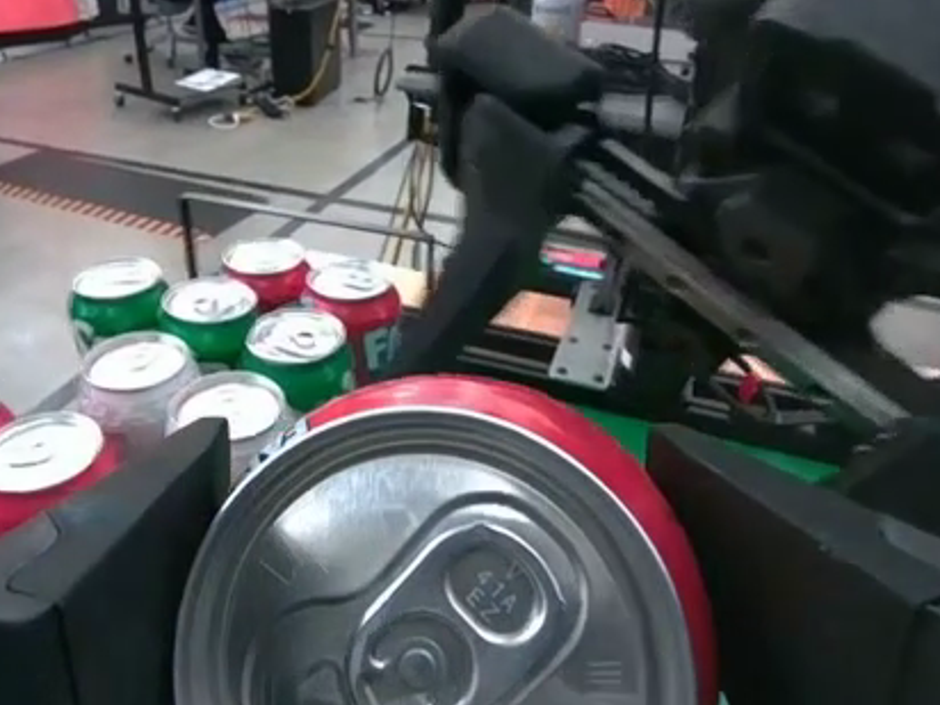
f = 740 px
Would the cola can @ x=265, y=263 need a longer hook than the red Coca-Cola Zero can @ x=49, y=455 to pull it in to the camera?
yes
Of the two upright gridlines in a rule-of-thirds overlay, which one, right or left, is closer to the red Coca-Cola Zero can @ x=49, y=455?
left
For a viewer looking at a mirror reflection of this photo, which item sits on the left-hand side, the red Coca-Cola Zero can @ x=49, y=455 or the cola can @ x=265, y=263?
the cola can
